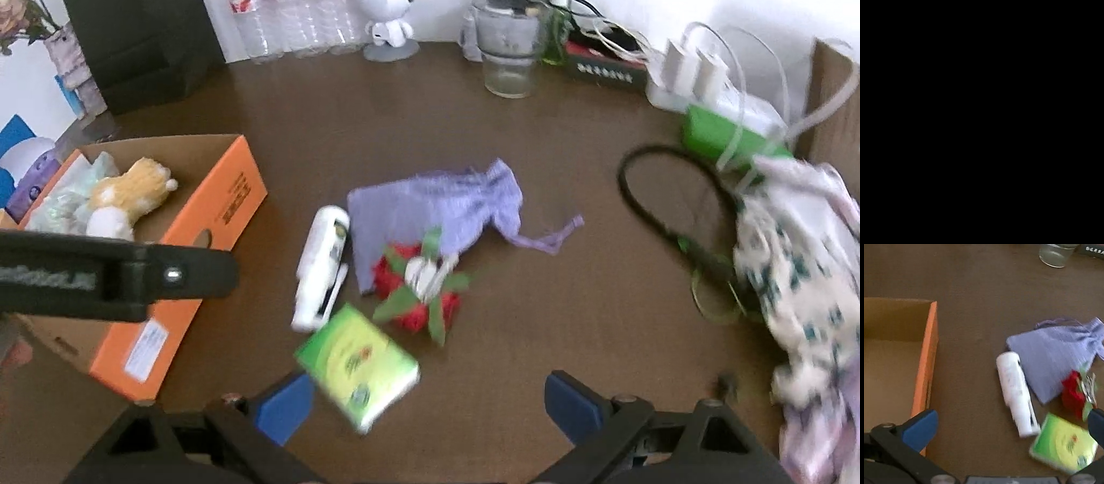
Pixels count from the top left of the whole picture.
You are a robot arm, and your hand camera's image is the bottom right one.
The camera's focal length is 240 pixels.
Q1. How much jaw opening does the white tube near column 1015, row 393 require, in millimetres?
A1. About 29 mm.

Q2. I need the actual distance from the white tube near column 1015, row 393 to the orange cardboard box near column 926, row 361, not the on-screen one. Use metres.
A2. They're about 0.101 m apart.

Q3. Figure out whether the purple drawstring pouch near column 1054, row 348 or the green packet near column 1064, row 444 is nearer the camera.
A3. Closer: the green packet

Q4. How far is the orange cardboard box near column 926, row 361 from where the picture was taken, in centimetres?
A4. Close to 21.2 cm.

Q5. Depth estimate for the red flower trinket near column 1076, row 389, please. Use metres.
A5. About 0.256 m.

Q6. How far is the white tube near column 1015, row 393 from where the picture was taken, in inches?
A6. Maybe 10.1 in.

